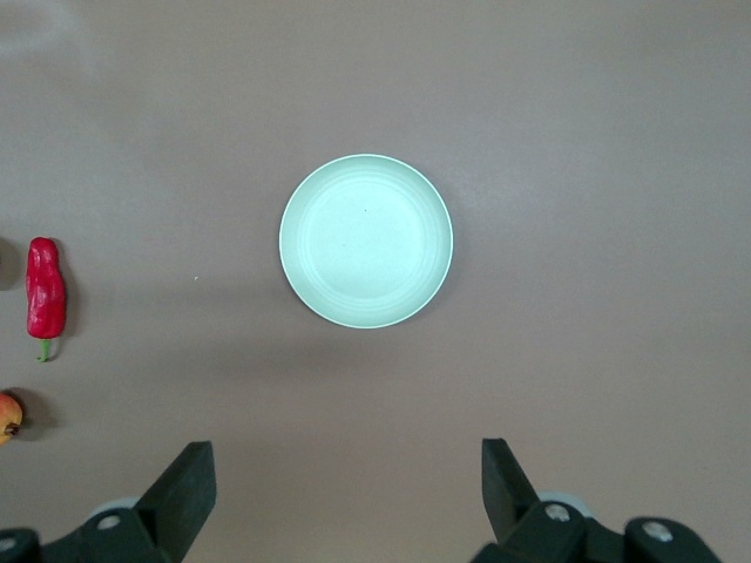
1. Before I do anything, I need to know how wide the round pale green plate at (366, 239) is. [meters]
About 0.225 m, judging by the image.
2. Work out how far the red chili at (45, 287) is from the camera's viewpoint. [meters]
Approximately 0.599 m.
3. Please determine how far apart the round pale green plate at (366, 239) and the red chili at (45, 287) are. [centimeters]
I get 43.3 cm.
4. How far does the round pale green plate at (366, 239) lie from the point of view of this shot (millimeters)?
Its depth is about 607 mm.
